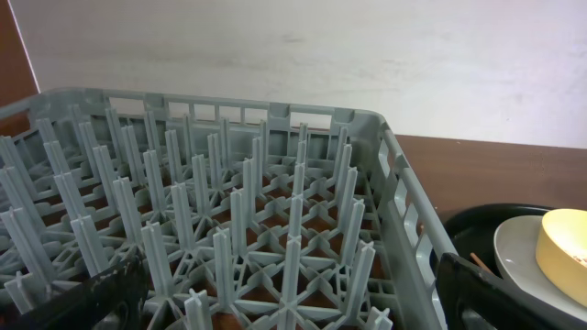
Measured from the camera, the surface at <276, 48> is 54.7 centimeters away.
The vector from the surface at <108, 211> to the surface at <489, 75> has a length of 66.8 centimeters.
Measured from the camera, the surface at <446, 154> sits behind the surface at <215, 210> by 20.7 centimeters.
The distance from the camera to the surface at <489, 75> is 56.4 centimeters.
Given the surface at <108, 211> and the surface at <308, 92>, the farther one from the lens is the surface at <308, 92>.
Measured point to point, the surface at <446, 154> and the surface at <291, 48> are 35.4 centimeters apart.
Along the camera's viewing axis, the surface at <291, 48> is 54.7 centimeters out.
